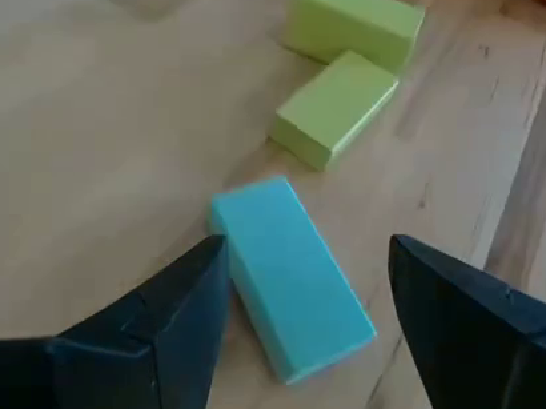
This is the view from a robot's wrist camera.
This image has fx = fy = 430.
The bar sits seven inches from the camera.
